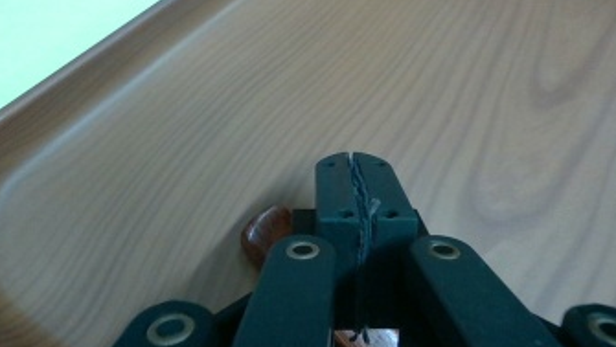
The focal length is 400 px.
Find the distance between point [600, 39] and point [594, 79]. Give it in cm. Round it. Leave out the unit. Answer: 3
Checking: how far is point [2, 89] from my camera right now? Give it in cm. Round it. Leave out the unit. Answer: 11
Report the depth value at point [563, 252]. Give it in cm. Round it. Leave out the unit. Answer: 13
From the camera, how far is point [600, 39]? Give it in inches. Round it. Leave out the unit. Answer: 8
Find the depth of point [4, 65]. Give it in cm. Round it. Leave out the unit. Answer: 11
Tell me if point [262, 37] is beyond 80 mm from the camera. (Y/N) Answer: Y.
